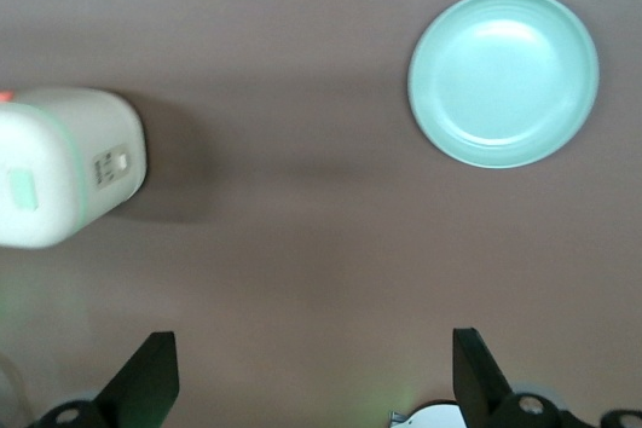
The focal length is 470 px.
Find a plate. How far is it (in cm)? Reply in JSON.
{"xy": [503, 77], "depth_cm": 52.6}
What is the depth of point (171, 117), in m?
0.63
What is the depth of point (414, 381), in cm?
68.4
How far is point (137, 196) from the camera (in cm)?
68.2
